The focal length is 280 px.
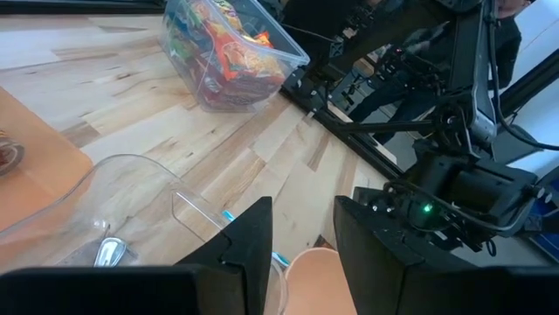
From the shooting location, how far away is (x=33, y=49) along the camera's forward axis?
1.214 feet

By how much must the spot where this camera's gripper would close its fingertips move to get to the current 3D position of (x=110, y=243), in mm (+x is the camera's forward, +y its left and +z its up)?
(157, 172, -60)

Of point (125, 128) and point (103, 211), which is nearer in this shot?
point (103, 211)

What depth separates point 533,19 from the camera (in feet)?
11.279

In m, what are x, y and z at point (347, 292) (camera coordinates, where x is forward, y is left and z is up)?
(0.336, -0.079, -0.158)

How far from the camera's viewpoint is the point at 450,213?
0.351 meters

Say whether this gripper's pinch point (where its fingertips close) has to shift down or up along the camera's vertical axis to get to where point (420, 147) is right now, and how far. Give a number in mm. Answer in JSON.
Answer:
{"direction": "up", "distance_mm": 38}

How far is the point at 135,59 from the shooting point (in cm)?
48.2

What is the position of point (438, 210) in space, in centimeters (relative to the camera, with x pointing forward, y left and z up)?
(35.9, -20.1, -6.4)

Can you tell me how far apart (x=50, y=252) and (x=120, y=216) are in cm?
6.5

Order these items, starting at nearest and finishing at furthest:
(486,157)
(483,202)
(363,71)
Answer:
(483,202) → (486,157) → (363,71)

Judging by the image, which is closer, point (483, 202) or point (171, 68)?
point (483, 202)

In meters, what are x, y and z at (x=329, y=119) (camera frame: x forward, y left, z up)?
(0.744, -0.127, 0.107)

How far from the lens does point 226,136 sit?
484 mm

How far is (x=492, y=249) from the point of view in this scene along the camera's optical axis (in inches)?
29.74

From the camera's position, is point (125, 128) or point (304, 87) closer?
point (125, 128)

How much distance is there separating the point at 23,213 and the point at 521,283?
13.05 inches

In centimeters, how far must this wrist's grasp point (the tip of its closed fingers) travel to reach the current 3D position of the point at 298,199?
37.4

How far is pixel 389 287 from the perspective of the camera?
0.065m

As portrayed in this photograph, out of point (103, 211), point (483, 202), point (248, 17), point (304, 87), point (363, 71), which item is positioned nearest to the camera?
point (103, 211)

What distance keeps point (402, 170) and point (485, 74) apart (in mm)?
460

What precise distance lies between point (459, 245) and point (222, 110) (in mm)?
727

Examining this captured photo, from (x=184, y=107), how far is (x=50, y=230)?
27.4 cm

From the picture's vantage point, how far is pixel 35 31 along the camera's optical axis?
1.286 feet

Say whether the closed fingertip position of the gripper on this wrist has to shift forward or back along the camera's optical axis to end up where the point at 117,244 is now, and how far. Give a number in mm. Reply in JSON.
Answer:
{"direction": "forward", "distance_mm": 160}

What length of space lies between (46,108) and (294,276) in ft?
1.122

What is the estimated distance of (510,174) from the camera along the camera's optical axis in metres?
0.329
